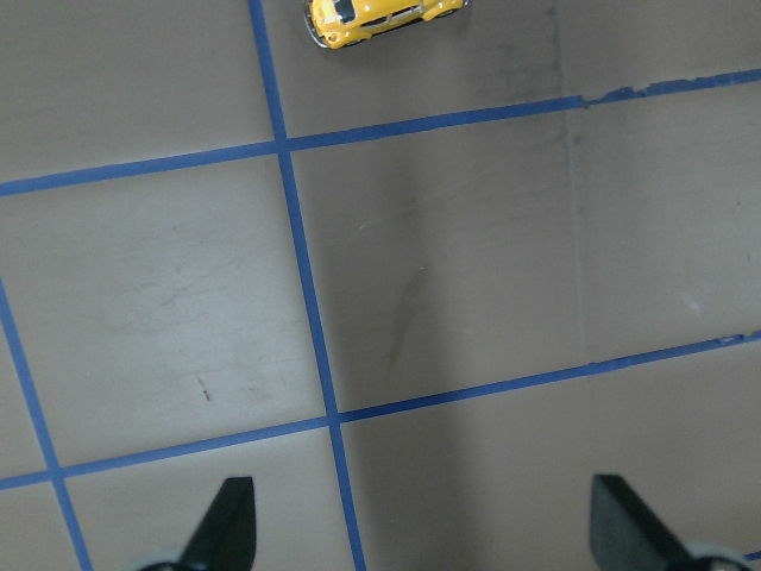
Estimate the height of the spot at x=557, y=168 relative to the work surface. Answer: It's 0 mm up.
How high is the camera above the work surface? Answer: It's 461 mm up.
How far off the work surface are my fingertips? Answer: I'd estimate 319 mm.
